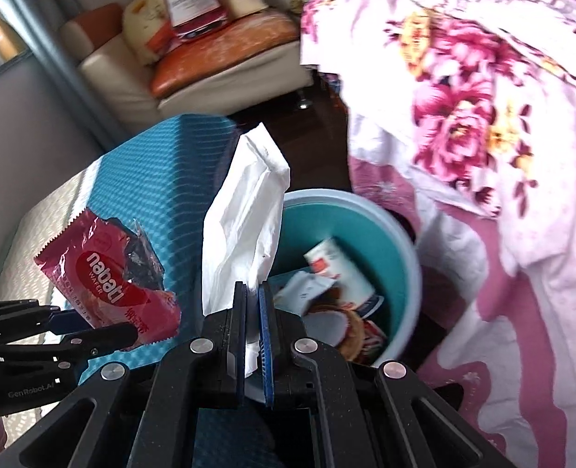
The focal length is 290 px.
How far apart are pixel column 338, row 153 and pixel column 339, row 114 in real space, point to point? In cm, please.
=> About 25.6 cm, straight-line.
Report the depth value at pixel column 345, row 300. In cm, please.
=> About 34.9 cm.
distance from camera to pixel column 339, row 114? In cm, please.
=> Somewhere near 116.8 cm.
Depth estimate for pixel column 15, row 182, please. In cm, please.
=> Roughly 57.5 cm.
